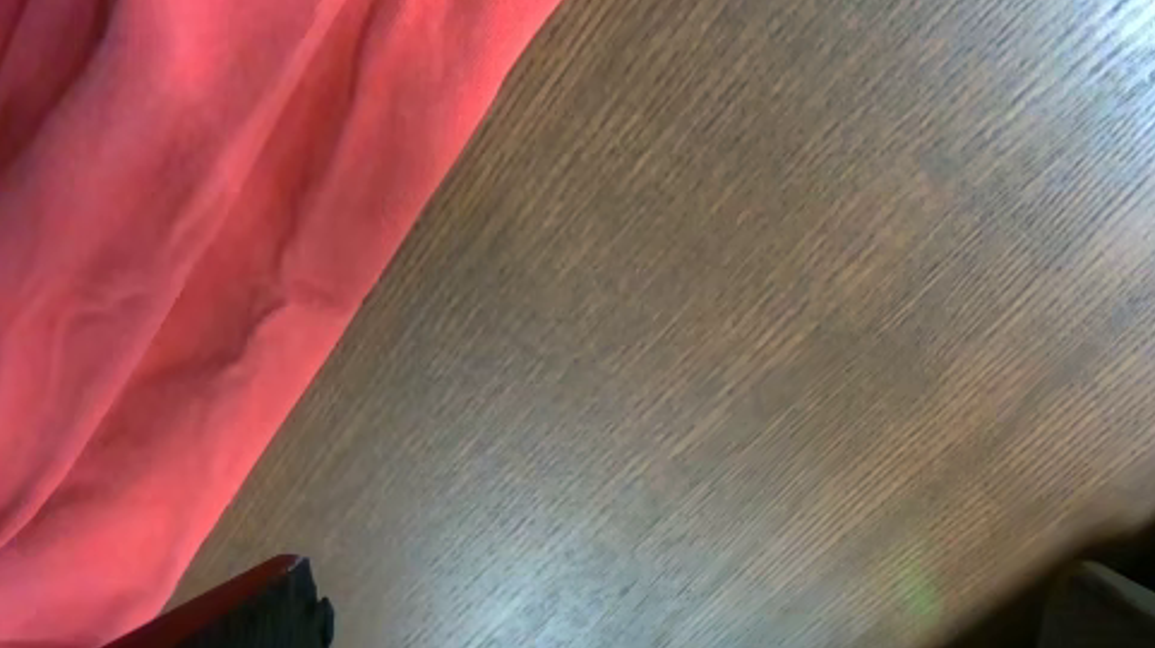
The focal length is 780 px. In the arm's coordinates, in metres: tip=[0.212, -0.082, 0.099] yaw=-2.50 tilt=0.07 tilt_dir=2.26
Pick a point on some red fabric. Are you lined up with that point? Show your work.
Red fabric: at (222, 51)
Where the gripper would land: (683, 243)
Offset right in the picture ≈ -0.091 m
Offset up in the picture ≈ 0.048 m
Picture right, in the arm's axes = (cos(yaw), sin(yaw)) = (cos(-2.50), sin(-2.50)) = (-0.801, -0.598)
Picture up, in the arm's axes = (-sin(yaw), cos(yaw)) = (0.598, -0.801)
Move = offset right × picture right + offset up × picture up = -0.091 × (-0.801, -0.598) + 0.048 × (0.598, -0.801) = (0.102, 0.016) m
Target = tip + move = (0.212, -0.082) + (0.102, 0.016) = (0.314, -0.066) m
Length of the move = √(0.102² + 0.016²) = 0.103 m
Lined up (within 0.02 m)? 0.103 ≥ 0.02, so no
